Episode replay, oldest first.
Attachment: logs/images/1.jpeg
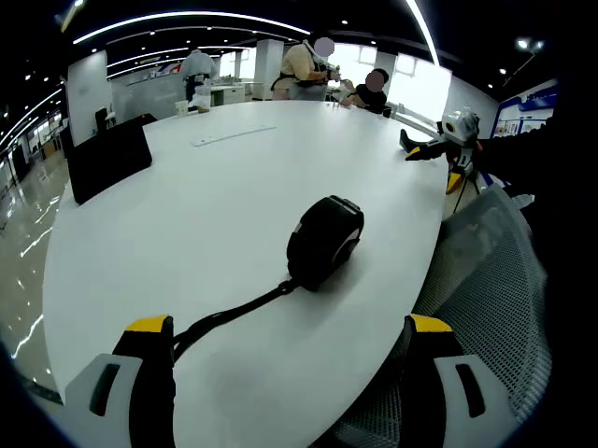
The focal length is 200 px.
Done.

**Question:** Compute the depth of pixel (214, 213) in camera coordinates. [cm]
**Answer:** 27.3 cm

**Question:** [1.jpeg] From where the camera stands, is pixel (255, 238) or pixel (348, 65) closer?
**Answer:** pixel (255, 238)

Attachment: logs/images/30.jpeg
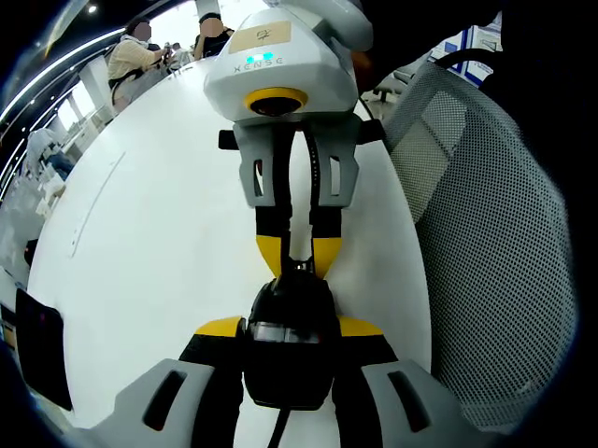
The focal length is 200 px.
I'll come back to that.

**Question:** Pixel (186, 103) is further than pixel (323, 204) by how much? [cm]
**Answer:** 29.6 cm

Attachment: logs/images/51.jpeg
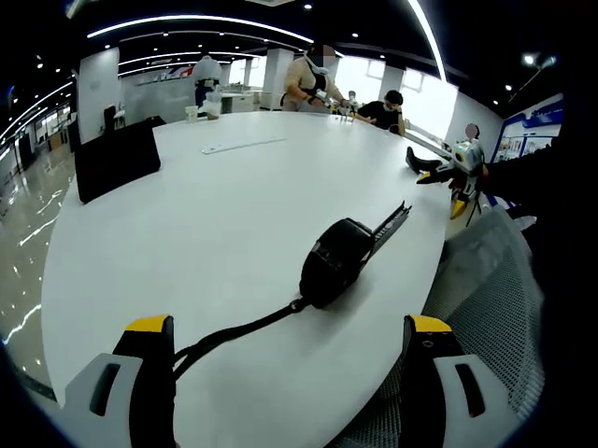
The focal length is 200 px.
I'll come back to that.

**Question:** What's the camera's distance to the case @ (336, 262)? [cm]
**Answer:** 16.1 cm

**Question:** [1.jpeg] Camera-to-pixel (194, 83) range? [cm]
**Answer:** 186.5 cm

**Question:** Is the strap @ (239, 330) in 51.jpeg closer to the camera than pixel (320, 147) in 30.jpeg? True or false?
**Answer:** false

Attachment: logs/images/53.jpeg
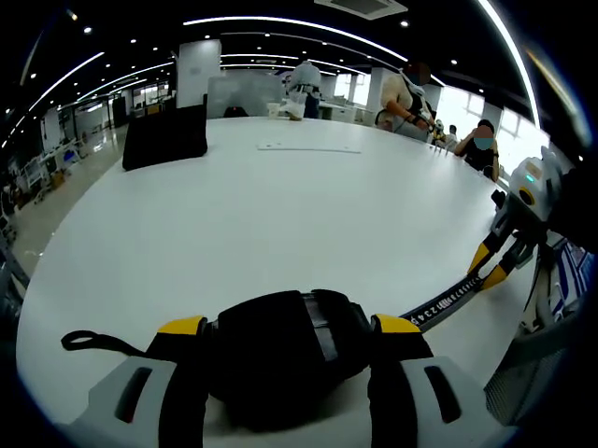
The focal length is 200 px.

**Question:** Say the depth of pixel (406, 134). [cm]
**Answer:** 115.9 cm

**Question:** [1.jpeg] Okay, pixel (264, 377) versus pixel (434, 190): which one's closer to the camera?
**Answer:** pixel (264, 377)

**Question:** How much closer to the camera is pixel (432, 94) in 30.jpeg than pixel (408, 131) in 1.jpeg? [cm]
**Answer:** 94.3 cm

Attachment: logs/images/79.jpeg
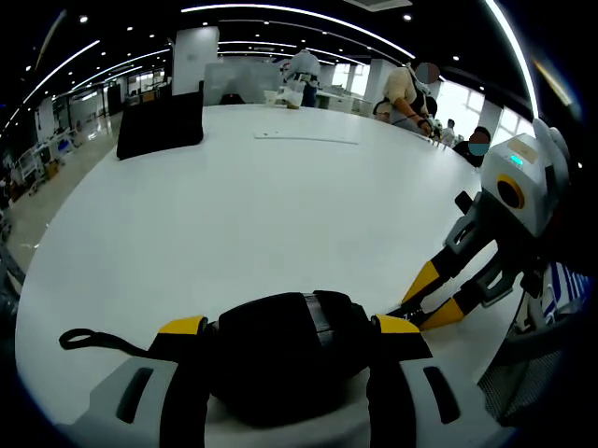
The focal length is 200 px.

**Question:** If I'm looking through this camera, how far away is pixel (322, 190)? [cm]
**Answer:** 29.2 cm

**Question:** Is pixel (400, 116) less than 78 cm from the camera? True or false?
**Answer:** false

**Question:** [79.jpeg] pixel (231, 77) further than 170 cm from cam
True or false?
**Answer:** false

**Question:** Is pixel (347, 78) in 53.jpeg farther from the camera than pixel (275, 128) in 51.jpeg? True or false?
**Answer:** true

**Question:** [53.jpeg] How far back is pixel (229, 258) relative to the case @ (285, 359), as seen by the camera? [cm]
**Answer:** 13.6 cm

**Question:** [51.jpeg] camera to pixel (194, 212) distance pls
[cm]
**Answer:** 28.9 cm

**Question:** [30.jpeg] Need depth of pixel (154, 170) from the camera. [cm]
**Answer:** 27.4 cm

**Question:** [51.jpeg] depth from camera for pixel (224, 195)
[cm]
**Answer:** 33.5 cm

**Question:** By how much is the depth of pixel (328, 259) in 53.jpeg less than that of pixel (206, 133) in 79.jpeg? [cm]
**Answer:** 23.7 cm

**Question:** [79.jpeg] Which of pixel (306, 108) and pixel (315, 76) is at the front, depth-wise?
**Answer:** pixel (306, 108)

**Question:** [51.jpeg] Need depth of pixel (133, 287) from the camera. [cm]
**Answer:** 17.0 cm

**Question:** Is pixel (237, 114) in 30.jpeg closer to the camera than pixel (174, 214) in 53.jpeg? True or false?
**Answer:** true

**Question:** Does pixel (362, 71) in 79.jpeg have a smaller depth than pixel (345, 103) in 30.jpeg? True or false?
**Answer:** false

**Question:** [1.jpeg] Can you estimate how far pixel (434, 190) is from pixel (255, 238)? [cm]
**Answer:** 49.7 cm

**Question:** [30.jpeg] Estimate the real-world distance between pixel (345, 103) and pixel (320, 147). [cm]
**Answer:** 4.5 cm

